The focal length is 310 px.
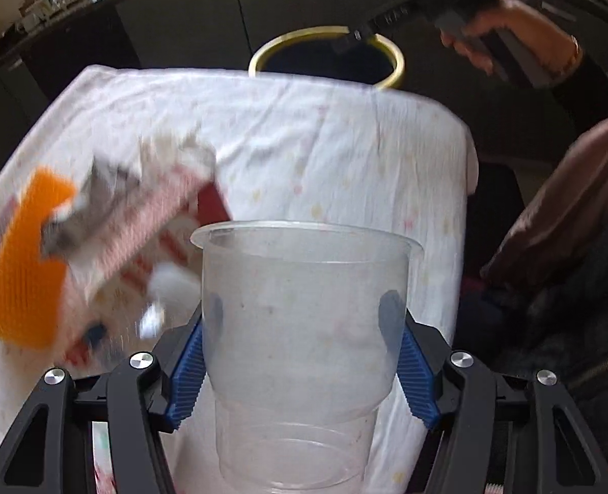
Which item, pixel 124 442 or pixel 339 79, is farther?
pixel 339 79

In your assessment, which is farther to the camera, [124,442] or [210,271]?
[210,271]

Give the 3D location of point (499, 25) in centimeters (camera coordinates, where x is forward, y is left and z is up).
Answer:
(18.5, -17.7, 19.2)

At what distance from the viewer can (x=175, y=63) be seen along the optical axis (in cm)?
81.8

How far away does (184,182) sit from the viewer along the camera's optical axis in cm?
18.2

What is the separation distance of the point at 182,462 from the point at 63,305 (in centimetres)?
16.3

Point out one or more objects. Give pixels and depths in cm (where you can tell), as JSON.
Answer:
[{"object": "crumpled foil wrapper", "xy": [96, 202], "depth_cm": 17.2}, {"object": "clear plastic cup", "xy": [300, 345]}, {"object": "milk carton", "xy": [162, 218], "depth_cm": 17.3}, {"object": "orange mesh sleeve", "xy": [25, 279]}, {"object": "white tablecloth", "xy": [325, 157], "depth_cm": 25.1}]

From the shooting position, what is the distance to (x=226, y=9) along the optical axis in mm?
650

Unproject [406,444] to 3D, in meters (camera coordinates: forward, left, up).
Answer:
(0.149, -0.059, -0.116)

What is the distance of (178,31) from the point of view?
0.708 m

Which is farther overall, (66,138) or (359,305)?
(66,138)

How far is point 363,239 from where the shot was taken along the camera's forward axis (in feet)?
0.266

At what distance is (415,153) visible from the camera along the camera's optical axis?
246mm

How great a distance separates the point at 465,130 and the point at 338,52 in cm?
14.9

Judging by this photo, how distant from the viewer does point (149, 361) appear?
7.5 centimetres

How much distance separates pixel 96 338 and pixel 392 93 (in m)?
0.346

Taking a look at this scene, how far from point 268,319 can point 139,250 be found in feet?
0.411

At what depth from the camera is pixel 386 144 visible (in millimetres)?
253
